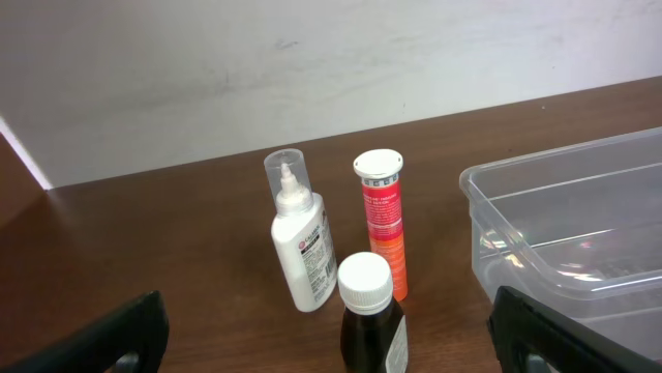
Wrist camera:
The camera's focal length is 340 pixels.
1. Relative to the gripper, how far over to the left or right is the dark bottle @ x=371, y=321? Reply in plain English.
Lining my fingers up with the dark bottle @ x=371, y=321 takes a sideways move of 2.2 cm right.
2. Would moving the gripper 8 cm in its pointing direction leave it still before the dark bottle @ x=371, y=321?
Nope.
